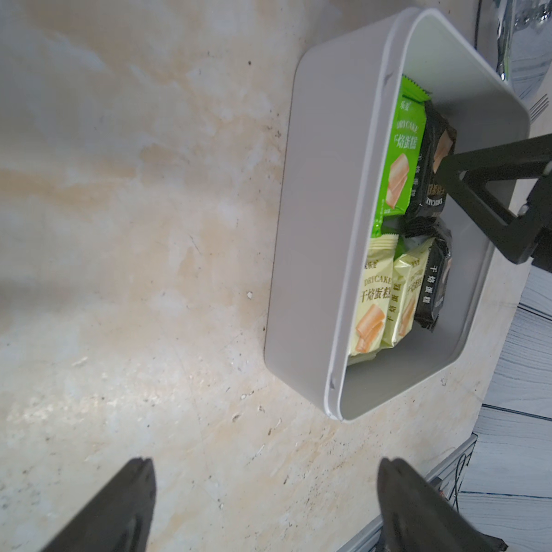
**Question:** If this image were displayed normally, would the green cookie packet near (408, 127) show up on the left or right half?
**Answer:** right

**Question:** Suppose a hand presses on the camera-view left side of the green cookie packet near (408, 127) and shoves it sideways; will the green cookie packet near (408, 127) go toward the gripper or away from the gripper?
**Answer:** away from the gripper

